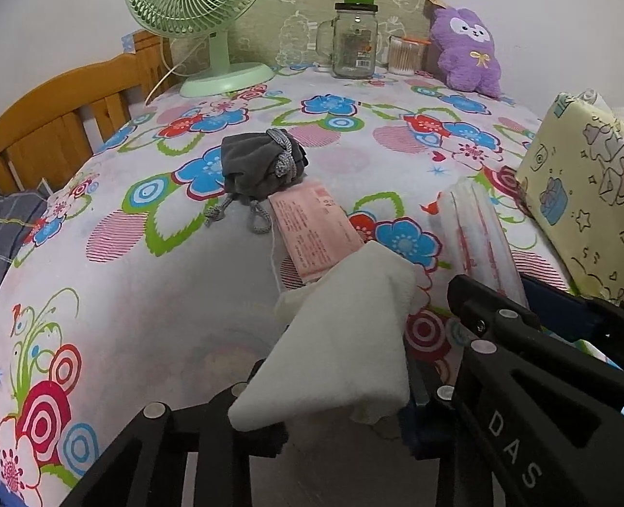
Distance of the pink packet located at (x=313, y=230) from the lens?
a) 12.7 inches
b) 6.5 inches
b
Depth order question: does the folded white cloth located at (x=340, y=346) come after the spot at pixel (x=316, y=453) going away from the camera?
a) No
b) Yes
a
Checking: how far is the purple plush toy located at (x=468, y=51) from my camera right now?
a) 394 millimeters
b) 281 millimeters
a
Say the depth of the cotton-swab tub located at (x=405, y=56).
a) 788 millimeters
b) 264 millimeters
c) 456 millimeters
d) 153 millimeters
c
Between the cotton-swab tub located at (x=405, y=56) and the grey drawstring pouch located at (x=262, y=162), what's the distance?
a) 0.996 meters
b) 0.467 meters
b
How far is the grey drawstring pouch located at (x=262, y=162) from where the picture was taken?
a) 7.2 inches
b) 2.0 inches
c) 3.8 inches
a
